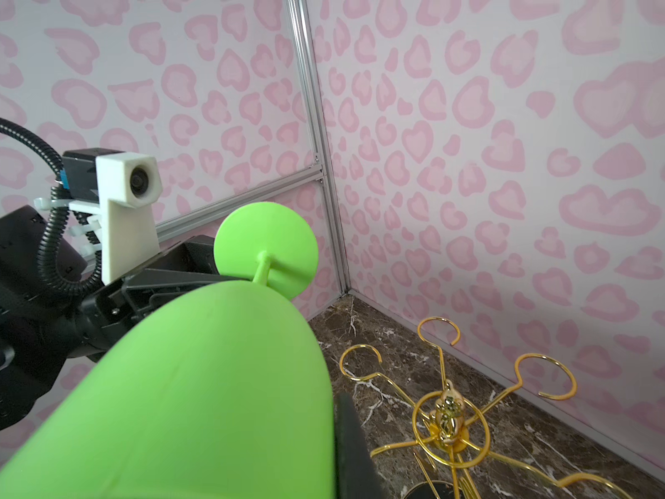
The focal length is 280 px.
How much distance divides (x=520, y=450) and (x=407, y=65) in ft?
2.226

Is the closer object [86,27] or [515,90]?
[515,90]

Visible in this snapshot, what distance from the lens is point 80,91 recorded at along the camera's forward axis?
1.573ft

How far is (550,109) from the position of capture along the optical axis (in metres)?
0.395

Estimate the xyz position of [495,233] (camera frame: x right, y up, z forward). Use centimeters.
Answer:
(30.1, 2.7, 51.8)

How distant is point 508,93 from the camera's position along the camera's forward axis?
42.5 cm

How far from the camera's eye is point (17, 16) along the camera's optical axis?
42.0 cm

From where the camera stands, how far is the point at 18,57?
42.9cm

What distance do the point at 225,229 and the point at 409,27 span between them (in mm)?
523

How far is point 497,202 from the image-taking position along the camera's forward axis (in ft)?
1.623

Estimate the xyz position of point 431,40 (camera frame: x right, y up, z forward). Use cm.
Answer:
(16.8, 33.3, 48.0)

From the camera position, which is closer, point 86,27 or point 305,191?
point 86,27

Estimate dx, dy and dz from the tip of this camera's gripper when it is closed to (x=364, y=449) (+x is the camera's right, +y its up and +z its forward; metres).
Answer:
(0.009, 0.006, -0.027)

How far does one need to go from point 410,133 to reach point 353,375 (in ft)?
1.720

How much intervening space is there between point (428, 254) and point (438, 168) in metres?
0.193

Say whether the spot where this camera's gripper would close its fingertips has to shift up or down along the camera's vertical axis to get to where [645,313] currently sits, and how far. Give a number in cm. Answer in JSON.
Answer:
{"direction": "down", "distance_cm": 3.3}

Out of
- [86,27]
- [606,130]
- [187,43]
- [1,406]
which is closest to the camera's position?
[1,406]

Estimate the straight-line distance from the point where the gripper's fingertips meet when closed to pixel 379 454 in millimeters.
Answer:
531

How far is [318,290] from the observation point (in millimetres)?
942

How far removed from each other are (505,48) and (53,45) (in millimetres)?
701

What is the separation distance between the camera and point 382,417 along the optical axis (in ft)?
1.886

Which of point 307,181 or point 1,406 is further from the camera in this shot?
point 307,181

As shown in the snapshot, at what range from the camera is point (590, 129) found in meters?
0.371

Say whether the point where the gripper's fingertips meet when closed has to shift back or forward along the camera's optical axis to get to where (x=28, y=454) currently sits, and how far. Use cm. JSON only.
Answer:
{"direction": "back", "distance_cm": 4.4}

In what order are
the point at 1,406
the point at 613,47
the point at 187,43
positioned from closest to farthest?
the point at 1,406 < the point at 613,47 < the point at 187,43

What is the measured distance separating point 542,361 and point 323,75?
75.8cm

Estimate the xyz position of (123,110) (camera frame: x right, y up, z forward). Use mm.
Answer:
(-391, 243, 520)
